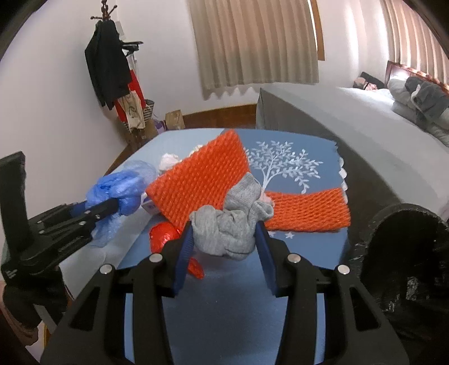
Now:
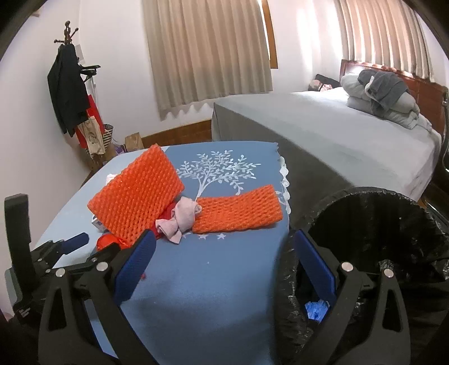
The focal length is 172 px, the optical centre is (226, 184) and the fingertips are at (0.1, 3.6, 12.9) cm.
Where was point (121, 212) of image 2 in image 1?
[184, 199]
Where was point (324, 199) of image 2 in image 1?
[382, 210]
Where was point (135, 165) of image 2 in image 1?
[208, 150]
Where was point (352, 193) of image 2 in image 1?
[404, 208]
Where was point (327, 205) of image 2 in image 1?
[385, 217]
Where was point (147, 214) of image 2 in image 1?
[212, 204]
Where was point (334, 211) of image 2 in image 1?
[388, 223]
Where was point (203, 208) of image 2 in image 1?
[274, 204]
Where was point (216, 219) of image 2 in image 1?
[287, 217]
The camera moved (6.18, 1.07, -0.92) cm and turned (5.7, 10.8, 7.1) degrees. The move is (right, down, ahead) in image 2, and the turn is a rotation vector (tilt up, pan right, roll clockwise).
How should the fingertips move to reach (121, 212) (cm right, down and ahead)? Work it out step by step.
Same point in image 1: (184, 199)
Lens distortion: too large to triangulate
Depth by eye ≈ 21.2 cm
Right of the camera ≈ -15.1 cm
Down from the camera ≈ 4.0 cm
From the fingertips = (right, down, depth) − fingertips = (-15.1, 4.0, 21.2) − (0.1, 3.6, 12.9) = (-15.2, 0.4, 8.3) cm
Between the fingers? no
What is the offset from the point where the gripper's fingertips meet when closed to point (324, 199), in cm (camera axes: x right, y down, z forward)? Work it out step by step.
Same point in image 1: (382, 210)
Lens distortion: too large to triangulate
Depth by eye ≈ 23.1 cm
Right of the camera ≈ 15.0 cm
Down from the camera ≈ 2.3 cm
From the fingertips = (right, down, depth) − fingertips = (15.0, 2.3, 23.1) − (0.1, 3.6, 12.9) = (14.9, -1.3, 10.2) cm
Between the fingers? no
